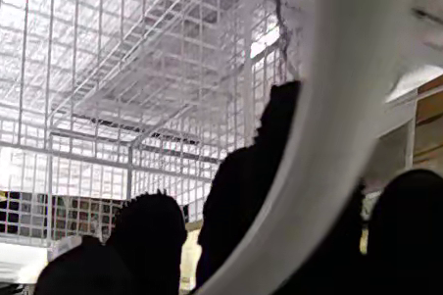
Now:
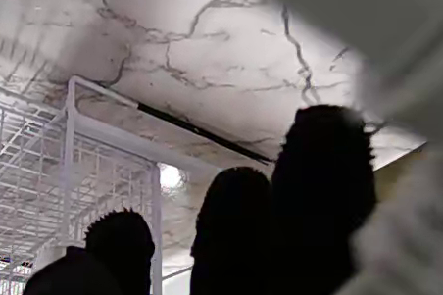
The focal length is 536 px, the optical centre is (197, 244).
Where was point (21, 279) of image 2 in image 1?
[152, 150]
